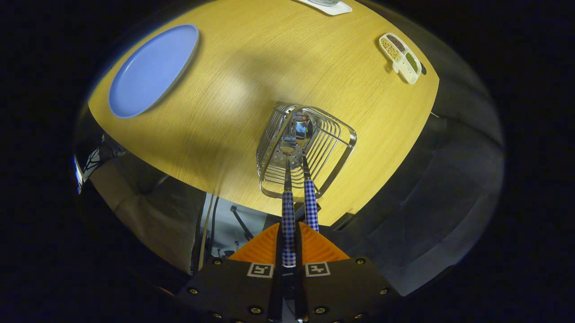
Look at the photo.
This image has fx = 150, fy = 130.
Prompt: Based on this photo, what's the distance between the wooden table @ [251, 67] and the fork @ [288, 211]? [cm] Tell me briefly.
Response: Straight line: 22.8 centimeters.

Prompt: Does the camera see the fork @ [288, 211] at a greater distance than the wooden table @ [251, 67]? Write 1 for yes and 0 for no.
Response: 0

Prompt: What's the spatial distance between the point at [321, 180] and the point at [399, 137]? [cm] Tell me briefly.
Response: Straight line: 24.4 centimeters.

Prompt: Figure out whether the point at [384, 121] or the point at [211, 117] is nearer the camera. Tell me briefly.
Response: The nearer one is the point at [211, 117].

